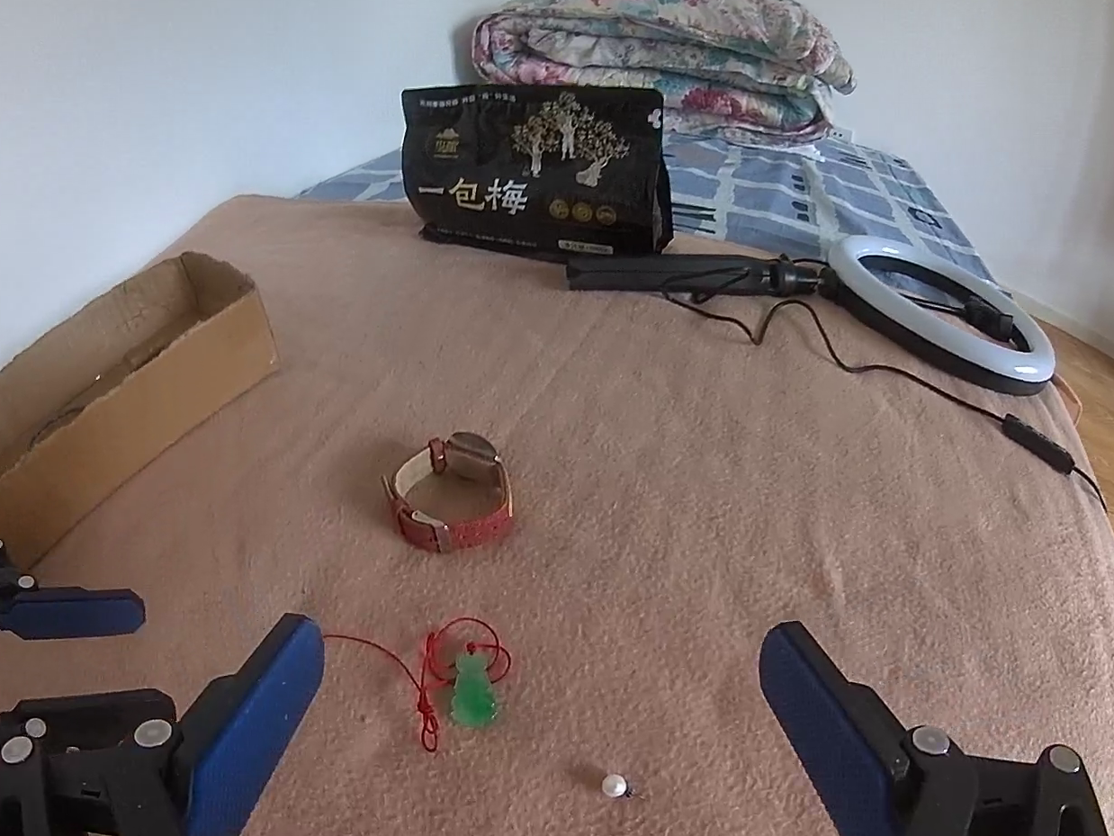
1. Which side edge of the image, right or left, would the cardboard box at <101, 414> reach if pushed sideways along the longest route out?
right
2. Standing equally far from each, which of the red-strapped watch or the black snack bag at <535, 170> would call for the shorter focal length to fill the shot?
the black snack bag
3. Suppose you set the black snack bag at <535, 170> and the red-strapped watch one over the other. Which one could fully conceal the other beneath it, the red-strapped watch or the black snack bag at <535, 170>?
the black snack bag
